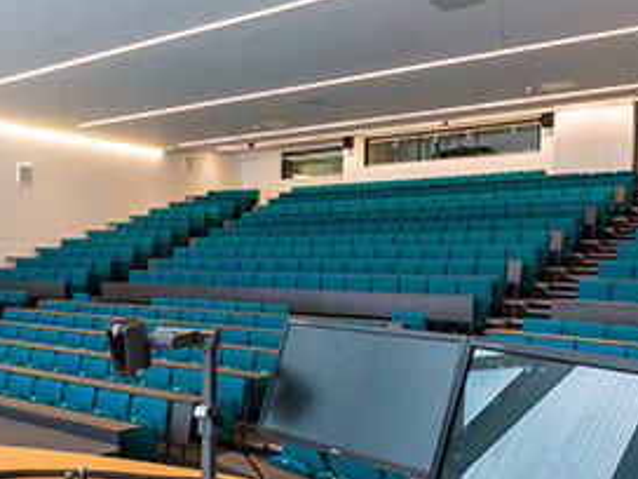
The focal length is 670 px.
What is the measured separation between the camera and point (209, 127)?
45.9 ft

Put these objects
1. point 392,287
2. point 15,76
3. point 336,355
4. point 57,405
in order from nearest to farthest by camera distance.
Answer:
point 336,355, point 57,405, point 392,287, point 15,76

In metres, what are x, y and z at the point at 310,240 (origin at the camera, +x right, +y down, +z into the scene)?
(-0.20, 0.06, 10.56)

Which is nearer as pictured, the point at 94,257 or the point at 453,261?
the point at 453,261

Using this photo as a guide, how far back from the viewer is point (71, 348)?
5.91 meters

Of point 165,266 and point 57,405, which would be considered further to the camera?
point 165,266

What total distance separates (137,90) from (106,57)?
5.64ft

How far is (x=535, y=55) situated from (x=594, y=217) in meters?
2.75

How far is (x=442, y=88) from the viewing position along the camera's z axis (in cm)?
1119

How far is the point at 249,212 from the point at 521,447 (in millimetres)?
13705

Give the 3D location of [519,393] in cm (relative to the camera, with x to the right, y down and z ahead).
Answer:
(35, 28, 126)

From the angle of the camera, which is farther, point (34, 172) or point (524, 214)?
point (34, 172)

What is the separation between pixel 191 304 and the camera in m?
8.05

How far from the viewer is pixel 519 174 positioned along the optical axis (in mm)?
13277

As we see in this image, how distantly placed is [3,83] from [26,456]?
9.50 metres

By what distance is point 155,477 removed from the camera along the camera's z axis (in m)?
1.73

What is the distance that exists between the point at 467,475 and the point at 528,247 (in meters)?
7.86

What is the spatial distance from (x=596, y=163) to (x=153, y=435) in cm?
1147

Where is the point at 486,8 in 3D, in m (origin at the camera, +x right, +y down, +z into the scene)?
(1.71, -2.44, 7.89)

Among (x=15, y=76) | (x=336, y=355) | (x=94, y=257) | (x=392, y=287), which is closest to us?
(x=336, y=355)

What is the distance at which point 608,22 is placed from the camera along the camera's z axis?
850cm

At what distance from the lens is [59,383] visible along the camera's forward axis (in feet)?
15.0

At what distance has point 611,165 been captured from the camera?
13222 mm
